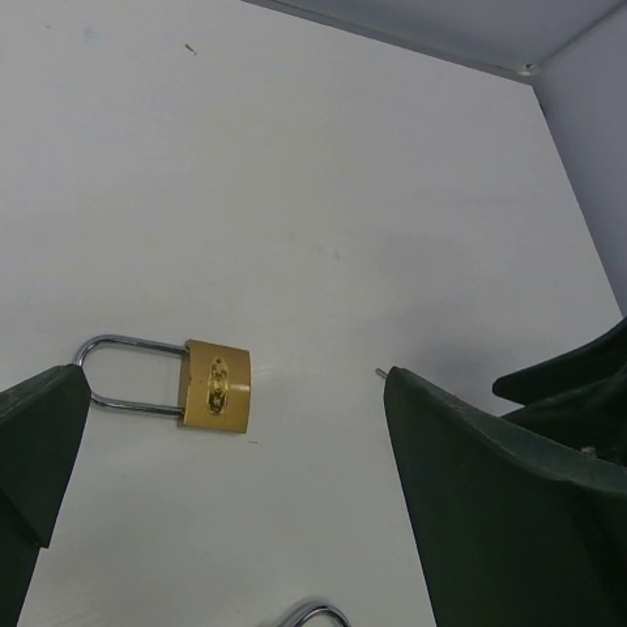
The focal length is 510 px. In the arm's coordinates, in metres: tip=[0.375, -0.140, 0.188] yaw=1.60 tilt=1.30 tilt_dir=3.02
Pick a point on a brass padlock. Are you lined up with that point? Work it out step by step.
Brass padlock: at (213, 399)
Spot straight below the gripper: (92, 443)
Error right in the image: about 0.069 m
Error up in the image: about 0.031 m
Image right, in the arm's axes = (cos(yaw), sin(yaw)) = (cos(1.60), sin(1.60)) = (-0.029, 1.000)
Image up, in the arm's axes = (-sin(yaw), cos(yaw)) = (-1.000, -0.029)
Move = error right * image right + error up * image up = 0.069 * (-0.029, 1.000) + 0.031 * (-1.000, -0.029) = (-0.033, 0.068) m
Target = tip + move = (0.375, -0.140) + (-0.033, 0.068) = (0.342, -0.072) m
Distance to move = sqrt((-0.033)^2 + 0.068^2) = 0.076 m
Lined up (within 0.02 m)? 0.076 >= 0.02, so no
